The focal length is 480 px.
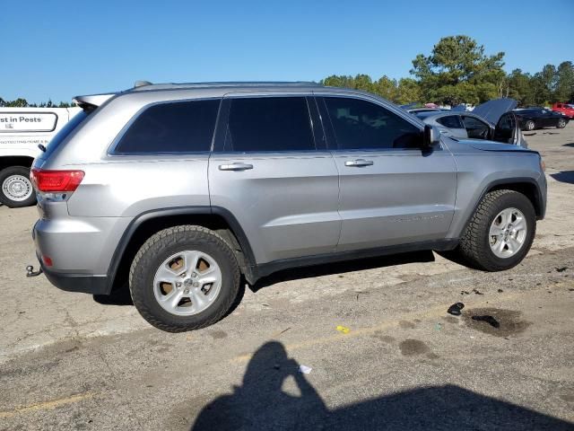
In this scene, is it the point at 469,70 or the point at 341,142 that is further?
the point at 469,70

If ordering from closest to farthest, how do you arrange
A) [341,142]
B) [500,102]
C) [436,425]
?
[436,425] → [341,142] → [500,102]

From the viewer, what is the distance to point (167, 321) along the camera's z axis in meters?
3.63

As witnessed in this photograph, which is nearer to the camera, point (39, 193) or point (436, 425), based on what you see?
point (436, 425)

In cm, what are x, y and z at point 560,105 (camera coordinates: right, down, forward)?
(2463, -988, 4278)

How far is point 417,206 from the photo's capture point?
14.1 ft

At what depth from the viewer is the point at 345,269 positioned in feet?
16.6

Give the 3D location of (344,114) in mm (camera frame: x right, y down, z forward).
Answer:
(506, -882, 4160)

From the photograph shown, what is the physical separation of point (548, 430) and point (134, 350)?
8.79 feet

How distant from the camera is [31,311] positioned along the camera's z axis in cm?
425

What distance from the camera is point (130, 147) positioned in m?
3.49

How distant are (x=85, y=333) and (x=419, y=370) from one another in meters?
2.56

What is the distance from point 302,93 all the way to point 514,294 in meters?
2.62

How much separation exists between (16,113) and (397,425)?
917 cm

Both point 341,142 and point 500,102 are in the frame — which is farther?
point 500,102

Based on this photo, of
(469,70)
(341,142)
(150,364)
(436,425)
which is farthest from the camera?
(469,70)

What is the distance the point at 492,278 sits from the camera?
471cm

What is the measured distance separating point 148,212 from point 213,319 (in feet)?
3.30

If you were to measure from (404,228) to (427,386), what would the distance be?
1.67 m

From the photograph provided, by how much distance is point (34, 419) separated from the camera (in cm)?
271

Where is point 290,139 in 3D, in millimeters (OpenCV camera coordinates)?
(26, -622, 3906)

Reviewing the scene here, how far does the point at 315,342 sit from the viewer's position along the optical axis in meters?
3.51

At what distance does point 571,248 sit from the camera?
222 inches
